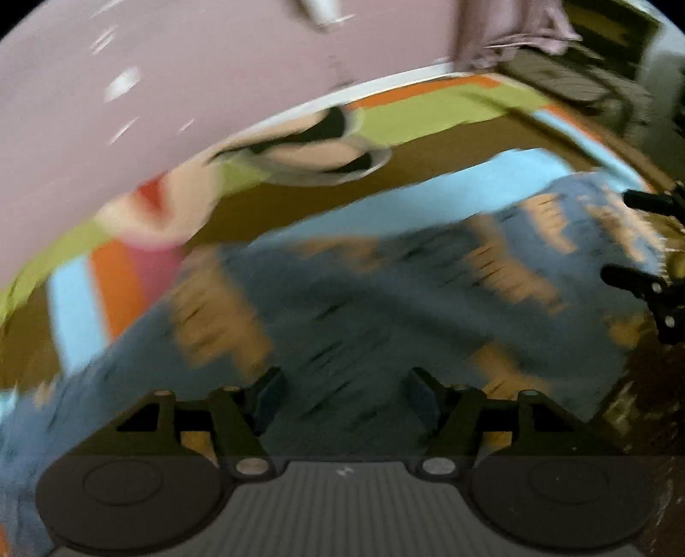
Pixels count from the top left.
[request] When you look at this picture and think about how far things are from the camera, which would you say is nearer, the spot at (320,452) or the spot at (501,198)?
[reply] The spot at (320,452).
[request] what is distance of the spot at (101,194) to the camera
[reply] 25.9 centimetres.
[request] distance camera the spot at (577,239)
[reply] 23.4 centimetres.
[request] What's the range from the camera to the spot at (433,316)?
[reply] 18.7 centimetres.
